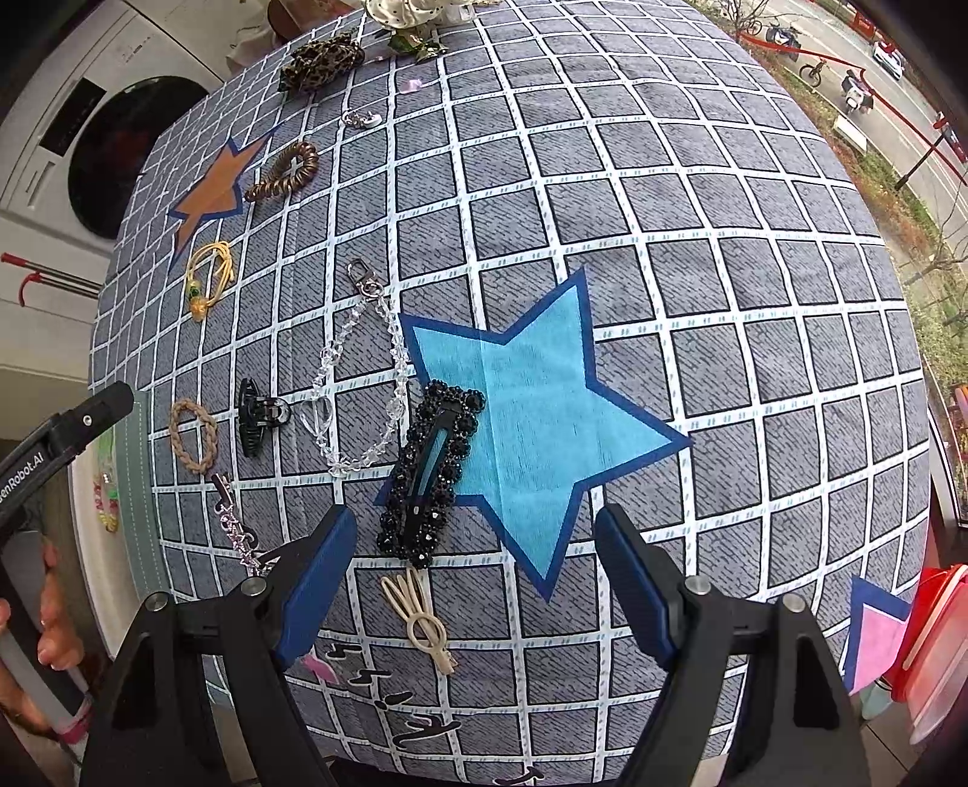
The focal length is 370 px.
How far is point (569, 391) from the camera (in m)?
0.150
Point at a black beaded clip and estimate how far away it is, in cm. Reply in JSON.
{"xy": [441, 430], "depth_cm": 15.7}
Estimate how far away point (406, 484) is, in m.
0.153
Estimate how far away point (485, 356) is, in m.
0.158
